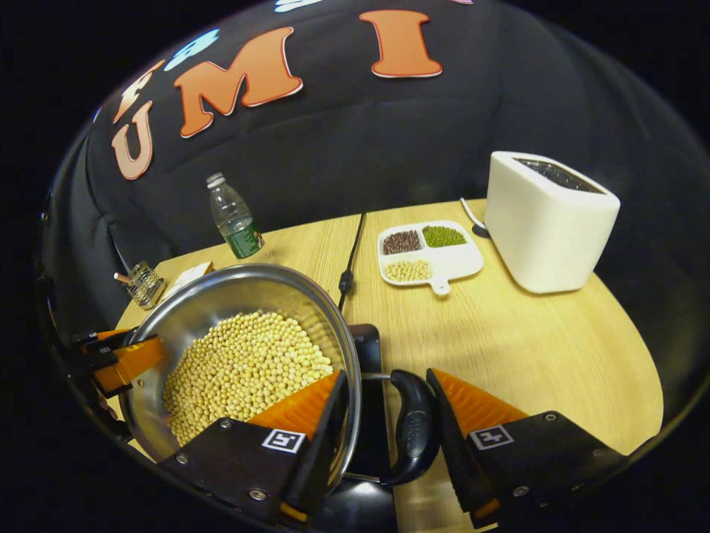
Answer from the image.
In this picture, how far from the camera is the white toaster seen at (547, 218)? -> Looks like 17.7cm.
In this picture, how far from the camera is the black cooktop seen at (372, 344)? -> Looks like 21.0cm.
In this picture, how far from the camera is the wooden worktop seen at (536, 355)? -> Looks like 18.1cm.
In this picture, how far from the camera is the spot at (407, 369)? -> Looks like 22.1cm.
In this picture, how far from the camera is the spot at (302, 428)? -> Looks like 7.7cm.
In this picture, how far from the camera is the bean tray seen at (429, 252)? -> Looks like 35.2cm.
